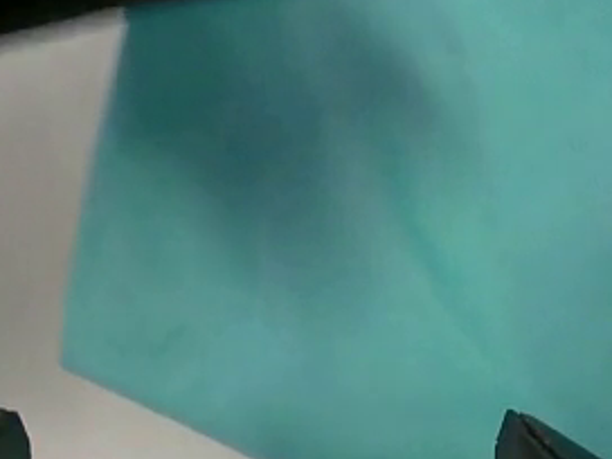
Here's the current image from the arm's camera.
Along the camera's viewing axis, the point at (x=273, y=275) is 290 mm out.
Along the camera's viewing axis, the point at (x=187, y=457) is 313 mm out.
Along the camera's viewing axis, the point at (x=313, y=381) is 272 mm out.
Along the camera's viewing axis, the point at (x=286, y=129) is 301 mm out.
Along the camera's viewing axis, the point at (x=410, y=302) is 264 mm out.
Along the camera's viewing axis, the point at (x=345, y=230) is 283 mm out.
